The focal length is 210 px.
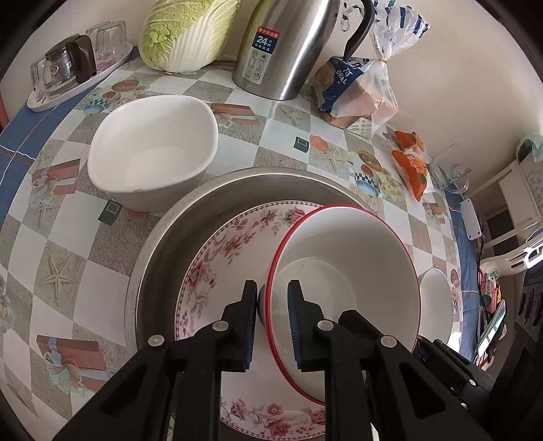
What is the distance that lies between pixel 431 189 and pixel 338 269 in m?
0.332

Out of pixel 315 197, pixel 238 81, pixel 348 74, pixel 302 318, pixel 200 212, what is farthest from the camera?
pixel 238 81

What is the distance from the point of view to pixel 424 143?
417mm

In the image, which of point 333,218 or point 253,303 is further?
point 333,218

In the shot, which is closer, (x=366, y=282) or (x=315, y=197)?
(x=366, y=282)

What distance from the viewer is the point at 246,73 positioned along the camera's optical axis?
0.249m

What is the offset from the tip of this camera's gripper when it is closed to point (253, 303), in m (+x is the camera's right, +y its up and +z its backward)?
(-0.008, 0.001, 0.035)

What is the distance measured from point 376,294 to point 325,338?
90 millimetres

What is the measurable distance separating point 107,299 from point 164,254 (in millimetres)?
89

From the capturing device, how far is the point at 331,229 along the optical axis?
0.421 ft

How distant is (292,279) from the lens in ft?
0.472

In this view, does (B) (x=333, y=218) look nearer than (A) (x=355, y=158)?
Yes

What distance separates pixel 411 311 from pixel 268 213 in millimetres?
123

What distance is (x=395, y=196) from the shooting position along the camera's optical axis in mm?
293

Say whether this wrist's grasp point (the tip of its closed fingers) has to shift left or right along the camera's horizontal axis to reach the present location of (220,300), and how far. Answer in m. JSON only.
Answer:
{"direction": "left", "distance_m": 0.033}

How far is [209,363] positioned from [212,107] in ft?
0.932

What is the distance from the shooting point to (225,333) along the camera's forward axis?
73 millimetres

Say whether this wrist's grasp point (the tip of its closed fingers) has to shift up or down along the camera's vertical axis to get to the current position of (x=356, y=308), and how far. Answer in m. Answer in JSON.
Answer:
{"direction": "down", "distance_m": 0.026}

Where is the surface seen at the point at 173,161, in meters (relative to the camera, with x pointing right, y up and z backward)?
(-0.101, 0.074, -0.191)

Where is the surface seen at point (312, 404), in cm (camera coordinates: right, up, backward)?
(3.1, -12.9, -11.5)

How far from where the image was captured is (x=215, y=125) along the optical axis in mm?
147

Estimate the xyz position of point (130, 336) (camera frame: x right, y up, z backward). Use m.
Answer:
(-0.074, -0.055, -0.081)

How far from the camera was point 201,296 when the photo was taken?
0.391ft

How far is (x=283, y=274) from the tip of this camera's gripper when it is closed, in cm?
1.7

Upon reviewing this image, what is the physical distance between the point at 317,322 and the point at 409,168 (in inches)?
13.82

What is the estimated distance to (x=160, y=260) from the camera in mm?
106

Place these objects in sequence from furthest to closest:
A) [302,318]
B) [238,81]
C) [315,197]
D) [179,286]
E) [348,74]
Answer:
[238,81] → [348,74] → [315,197] → [179,286] → [302,318]
